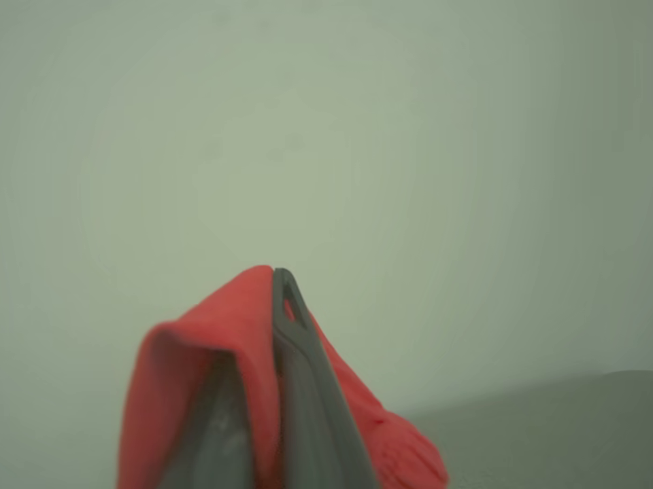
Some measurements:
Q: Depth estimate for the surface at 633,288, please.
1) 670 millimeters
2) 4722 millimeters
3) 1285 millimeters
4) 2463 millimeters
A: 1) 670 millimeters
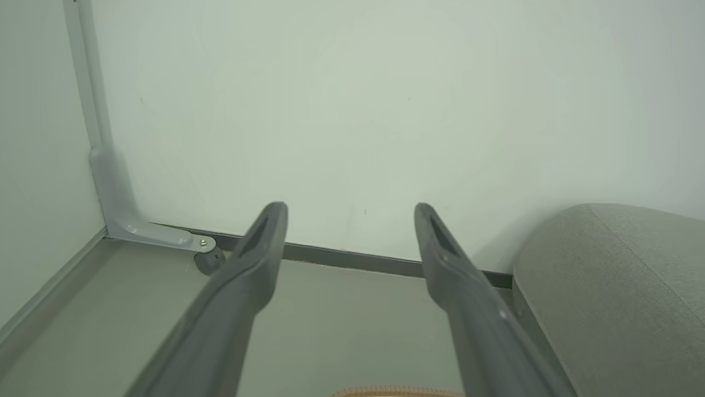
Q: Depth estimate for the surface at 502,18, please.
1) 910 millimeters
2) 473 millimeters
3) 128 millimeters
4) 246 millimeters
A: 2) 473 millimeters
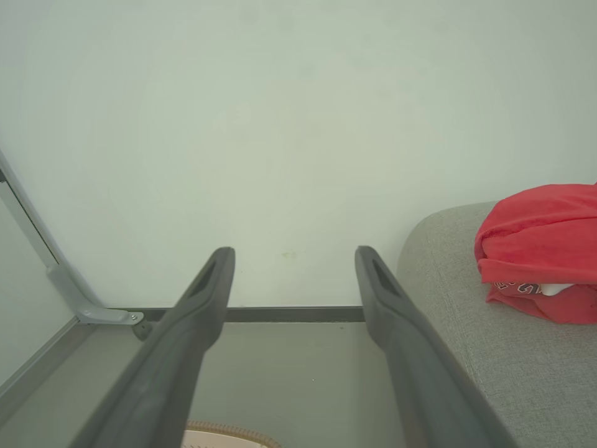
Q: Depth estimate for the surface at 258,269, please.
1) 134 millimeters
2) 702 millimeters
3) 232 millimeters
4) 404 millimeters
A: 2) 702 millimeters
